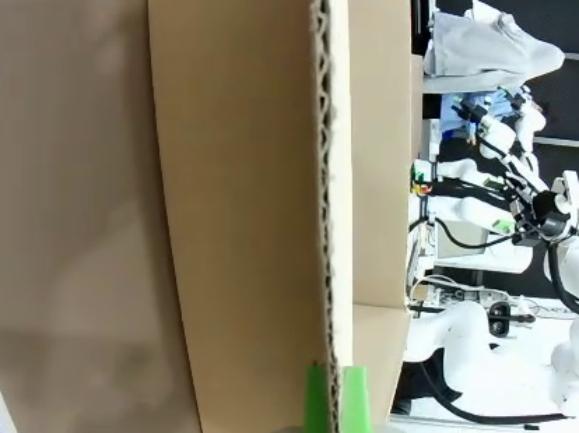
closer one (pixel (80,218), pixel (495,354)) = pixel (80,218)
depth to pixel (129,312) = 221 mm
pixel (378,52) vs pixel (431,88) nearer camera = pixel (378,52)
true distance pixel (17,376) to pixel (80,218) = 67 mm
